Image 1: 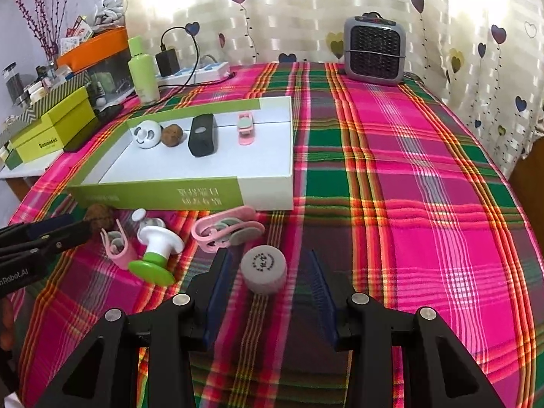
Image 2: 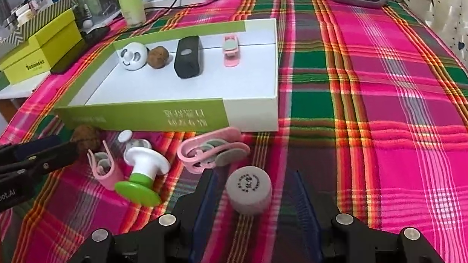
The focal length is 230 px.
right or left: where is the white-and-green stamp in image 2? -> left
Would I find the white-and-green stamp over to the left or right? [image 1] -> left
